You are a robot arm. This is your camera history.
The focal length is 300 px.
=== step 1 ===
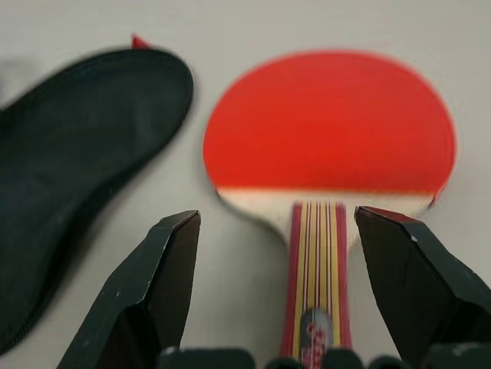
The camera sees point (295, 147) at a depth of 0.174 meters.
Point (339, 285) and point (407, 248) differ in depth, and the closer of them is point (407, 248).
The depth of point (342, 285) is 0.116 meters.
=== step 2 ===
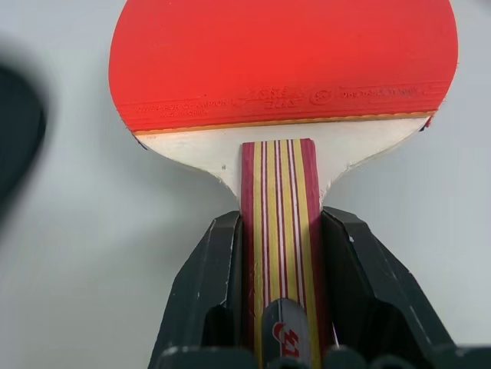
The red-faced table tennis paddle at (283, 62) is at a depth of 0.110 meters.
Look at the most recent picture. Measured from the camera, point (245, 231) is 0.084 meters away.
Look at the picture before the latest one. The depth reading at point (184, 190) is 0.177 meters.
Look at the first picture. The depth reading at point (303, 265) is 0.123 meters.
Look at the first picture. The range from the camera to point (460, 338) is 0.061 meters.
